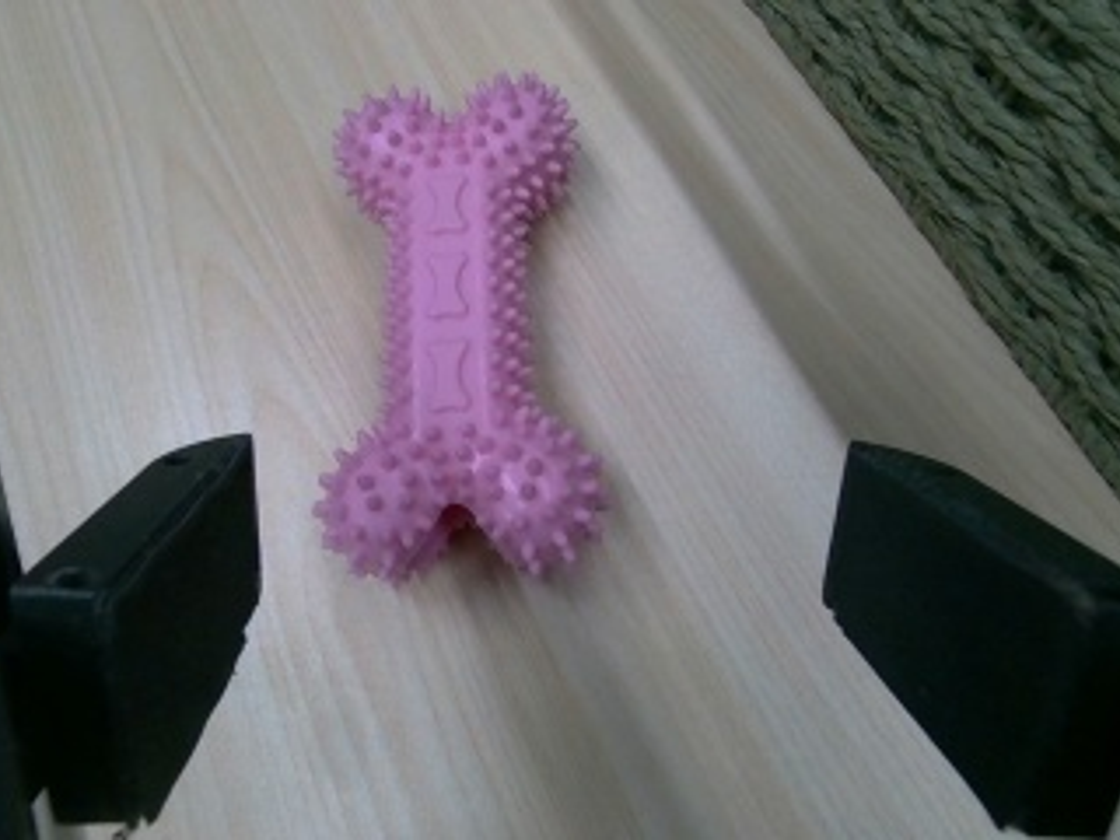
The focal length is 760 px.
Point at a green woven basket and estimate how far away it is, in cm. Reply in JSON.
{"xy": [1023, 110], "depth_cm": 14.2}
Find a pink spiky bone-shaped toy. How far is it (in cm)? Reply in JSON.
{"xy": [467, 456], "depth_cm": 14.7}
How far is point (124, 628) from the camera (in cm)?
6.3
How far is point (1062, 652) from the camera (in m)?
0.063
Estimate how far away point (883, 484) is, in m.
0.085
